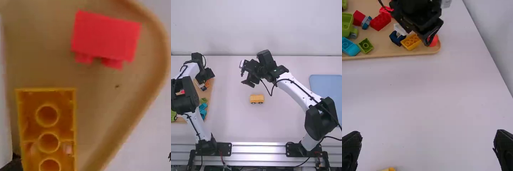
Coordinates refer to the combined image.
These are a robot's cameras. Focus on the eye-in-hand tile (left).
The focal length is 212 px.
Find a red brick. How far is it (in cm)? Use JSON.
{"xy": [106, 36], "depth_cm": 10.4}
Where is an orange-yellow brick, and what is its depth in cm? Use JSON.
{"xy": [48, 139], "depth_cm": 12.4}
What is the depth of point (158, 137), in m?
0.155
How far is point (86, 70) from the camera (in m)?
0.138
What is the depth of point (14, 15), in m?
0.127
